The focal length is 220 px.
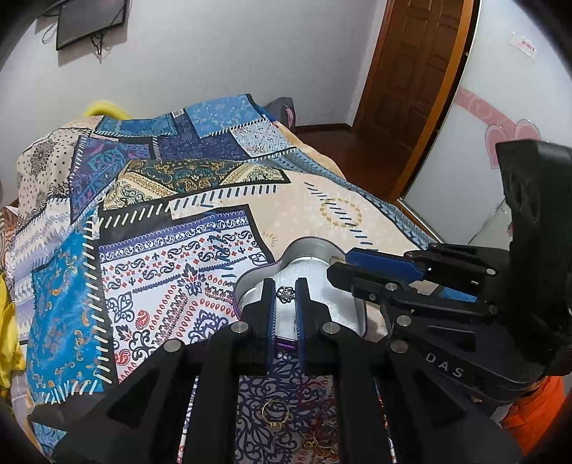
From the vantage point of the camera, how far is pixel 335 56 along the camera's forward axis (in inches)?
51.96

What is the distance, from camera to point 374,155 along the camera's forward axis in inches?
71.82

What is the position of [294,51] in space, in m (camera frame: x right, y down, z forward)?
(0.056, -1.236, 1.146)

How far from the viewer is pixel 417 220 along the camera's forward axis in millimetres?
1099

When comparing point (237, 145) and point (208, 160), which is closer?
point (208, 160)

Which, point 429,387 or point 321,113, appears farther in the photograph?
point 321,113

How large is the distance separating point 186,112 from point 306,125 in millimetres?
1403

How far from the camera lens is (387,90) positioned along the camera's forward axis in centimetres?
145.1

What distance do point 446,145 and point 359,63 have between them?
49.79 inches

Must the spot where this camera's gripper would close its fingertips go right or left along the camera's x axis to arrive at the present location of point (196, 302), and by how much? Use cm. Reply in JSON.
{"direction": "left", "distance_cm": 7.4}

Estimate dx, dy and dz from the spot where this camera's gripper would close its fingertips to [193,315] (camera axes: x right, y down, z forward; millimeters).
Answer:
(-75, 34, 27)

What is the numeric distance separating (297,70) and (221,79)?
572 mm

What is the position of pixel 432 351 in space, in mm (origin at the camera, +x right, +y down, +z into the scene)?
(58, 48, 63)

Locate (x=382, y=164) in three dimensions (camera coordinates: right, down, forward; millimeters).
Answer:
(847, -586, 1758)

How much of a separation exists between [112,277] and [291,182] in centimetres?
24.4

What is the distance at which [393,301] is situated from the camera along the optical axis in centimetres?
9.5

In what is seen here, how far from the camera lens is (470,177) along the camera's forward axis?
29.61 inches

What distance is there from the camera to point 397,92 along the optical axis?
4.503 ft

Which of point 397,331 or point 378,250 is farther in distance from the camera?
point 378,250

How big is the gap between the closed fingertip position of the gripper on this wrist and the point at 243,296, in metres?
0.046

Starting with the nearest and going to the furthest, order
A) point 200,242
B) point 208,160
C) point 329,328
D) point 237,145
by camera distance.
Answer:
point 329,328
point 200,242
point 208,160
point 237,145

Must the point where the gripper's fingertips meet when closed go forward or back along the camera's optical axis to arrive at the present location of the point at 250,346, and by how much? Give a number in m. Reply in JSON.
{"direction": "back", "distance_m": 0.060}

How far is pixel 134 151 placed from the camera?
0.402 meters

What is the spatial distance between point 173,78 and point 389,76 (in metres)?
1.634

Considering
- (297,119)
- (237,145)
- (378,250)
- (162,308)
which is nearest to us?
(162,308)

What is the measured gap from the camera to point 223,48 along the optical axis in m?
0.907

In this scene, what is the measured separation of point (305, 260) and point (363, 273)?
72 mm
